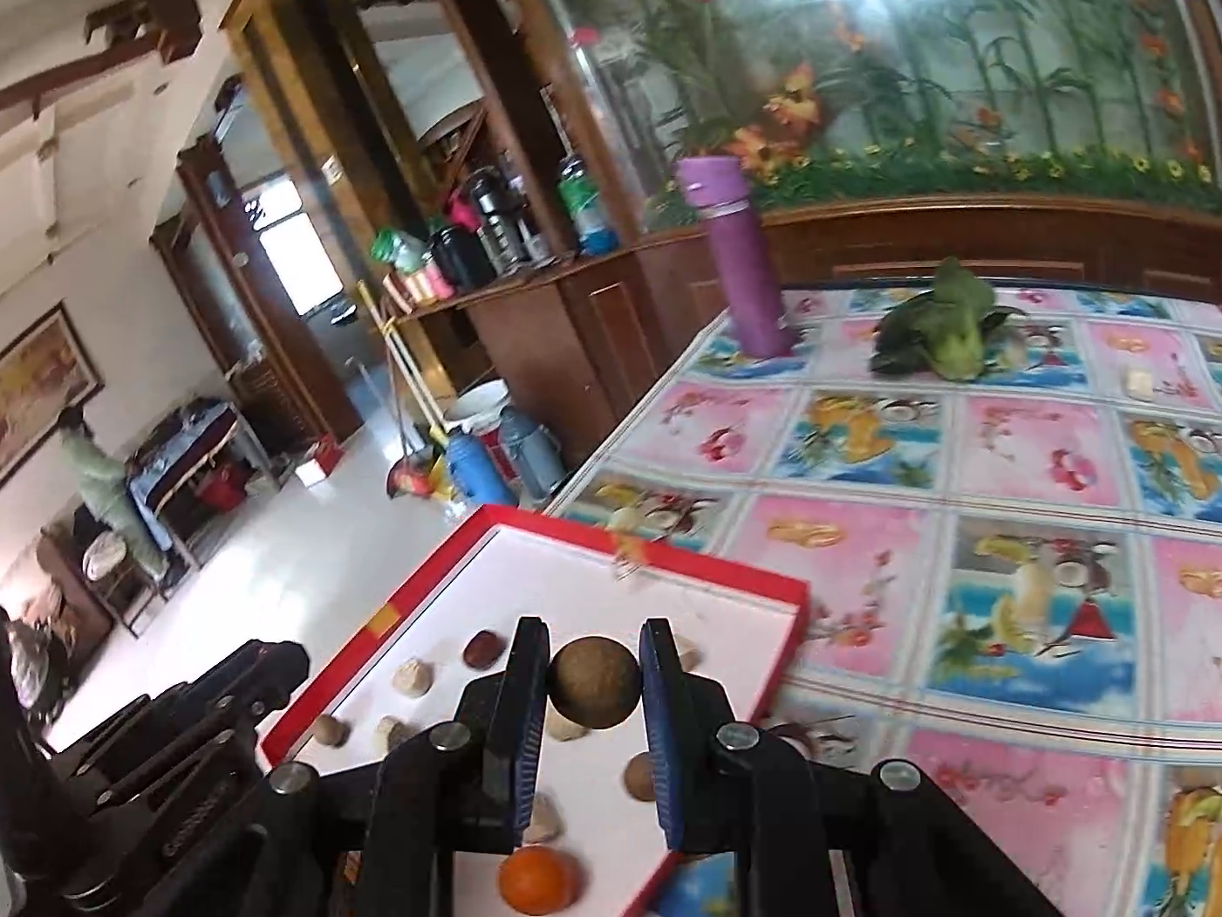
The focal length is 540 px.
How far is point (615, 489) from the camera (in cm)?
43.8
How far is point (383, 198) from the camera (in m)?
1.788
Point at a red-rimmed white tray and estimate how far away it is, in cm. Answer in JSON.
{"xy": [509, 564], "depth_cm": 40.0}
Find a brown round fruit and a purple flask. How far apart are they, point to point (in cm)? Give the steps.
Brown round fruit: pixel (591, 681), depth: about 10.8 cm
Purple flask: pixel (713, 185), depth: about 44.2 cm
Offset across the image: about 35.2 cm
Depth offset = 44.2 - 10.8 = 33.4 cm
Straight-line distance = sqrt(offset across the image^2 + depth offset^2) = sqrt(35.2^2 + 33.4^2) = 48.5 cm
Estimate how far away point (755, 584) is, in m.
0.290
